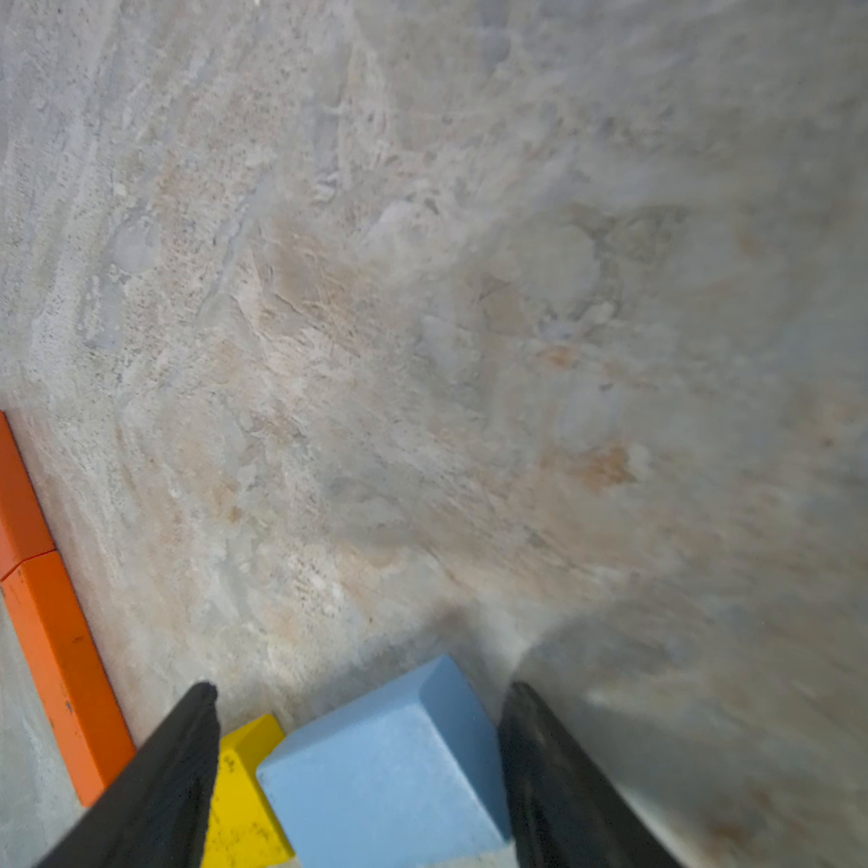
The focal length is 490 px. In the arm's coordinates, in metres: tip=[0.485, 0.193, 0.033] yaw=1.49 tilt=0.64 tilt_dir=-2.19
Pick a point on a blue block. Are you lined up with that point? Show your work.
Blue block: at (377, 772)
Spot straight below the gripper: (370, 707)
Offset right in the picture ≈ 0.002 m
Offset up in the picture ≈ -0.012 m
Picture right, in the arm's axes = (cos(yaw), sin(yaw)) = (cos(1.49), sin(1.49)) = (0.081, 0.997)
Picture up, in the arm's axes = (-sin(yaw), cos(yaw)) = (-0.997, 0.081)
Move = offset right × picture right + offset up × picture up = 0.002 × (0.081, 0.997) + (-0.012) × (-0.997, 0.081) = (0.012, 0.001) m
Goal = tip + move = (0.485, 0.193) + (0.012, 0.001) = (0.497, 0.194) m
Distance to move = √(0.012² + 0.001²) = 0.012 m
Lined up (within 0.02 m)? 0.012 < 0.02, so yes
